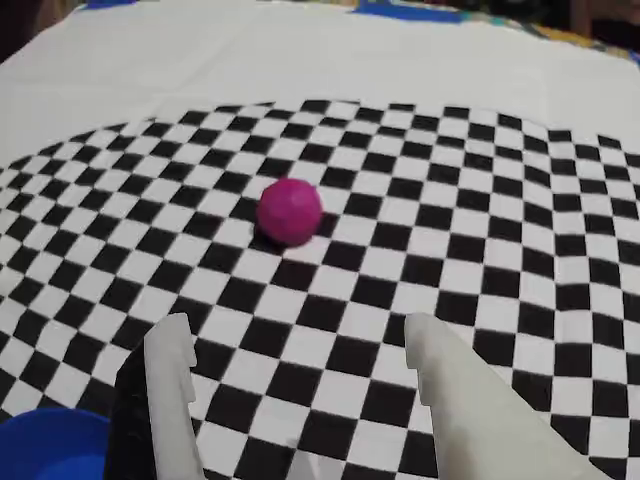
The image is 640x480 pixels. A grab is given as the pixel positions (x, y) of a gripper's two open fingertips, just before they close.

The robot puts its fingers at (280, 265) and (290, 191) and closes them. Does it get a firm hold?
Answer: Yes

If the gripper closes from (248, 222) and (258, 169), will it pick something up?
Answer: No

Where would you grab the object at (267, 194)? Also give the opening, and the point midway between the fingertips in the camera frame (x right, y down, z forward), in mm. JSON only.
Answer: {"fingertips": [[221, 232], [360, 225]], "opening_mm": 72, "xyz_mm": [-35, -4, 281]}

